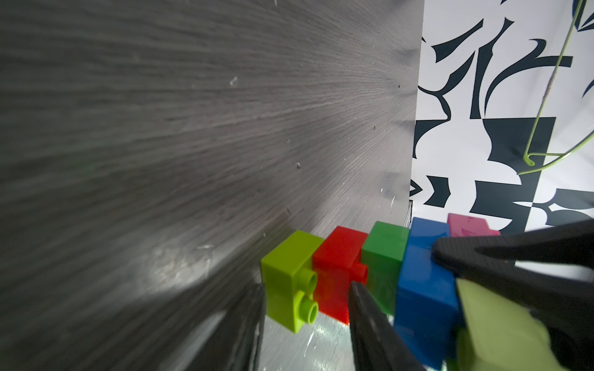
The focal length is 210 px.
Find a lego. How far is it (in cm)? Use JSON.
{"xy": [339, 268], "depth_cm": 9.1}
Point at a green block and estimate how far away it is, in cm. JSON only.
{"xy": [289, 277], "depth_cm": 8.7}
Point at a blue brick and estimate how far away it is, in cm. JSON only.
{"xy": [428, 313], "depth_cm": 7.7}
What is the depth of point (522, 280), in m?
0.07
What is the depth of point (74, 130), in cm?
4.3
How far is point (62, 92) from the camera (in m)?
0.04
